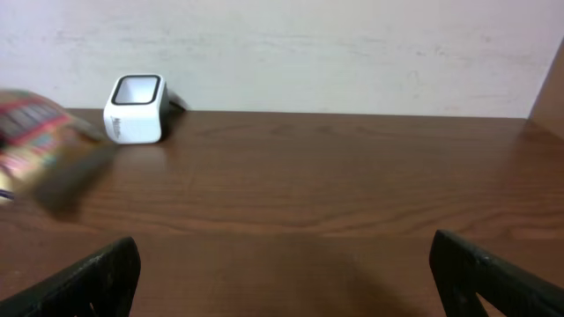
For pixel <508, 47> versus pixel <364, 252>, closer to the camera is pixel <364, 252>.
Judging by eye, pixel <379, 207> is 36 cm from the camera.
The photo places pixel <426, 159> at a depth of 46 cm.
